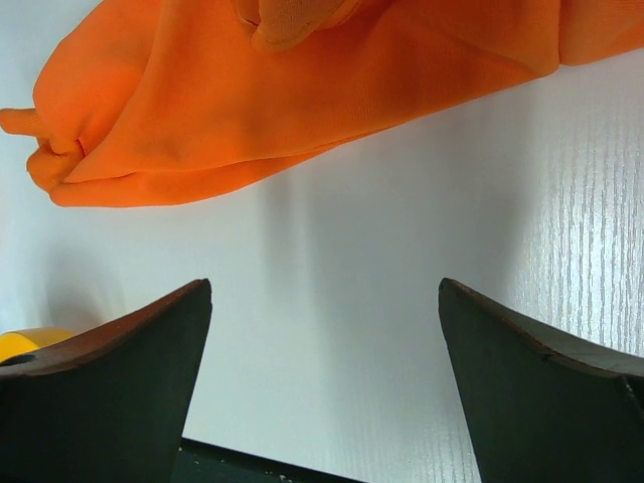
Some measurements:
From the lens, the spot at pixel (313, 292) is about 0.261 meters away.
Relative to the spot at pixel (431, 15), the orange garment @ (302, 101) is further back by 0.048 meters.
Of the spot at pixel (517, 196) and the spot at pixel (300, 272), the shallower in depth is the spot at pixel (517, 196).
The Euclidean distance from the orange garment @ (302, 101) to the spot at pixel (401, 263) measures 0.109 meters.
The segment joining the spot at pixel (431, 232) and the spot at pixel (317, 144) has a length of 0.081 meters.
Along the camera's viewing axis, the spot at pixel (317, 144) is 0.217 meters out.
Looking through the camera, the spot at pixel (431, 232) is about 0.222 meters away.
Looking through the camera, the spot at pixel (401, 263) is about 0.232 meters away.
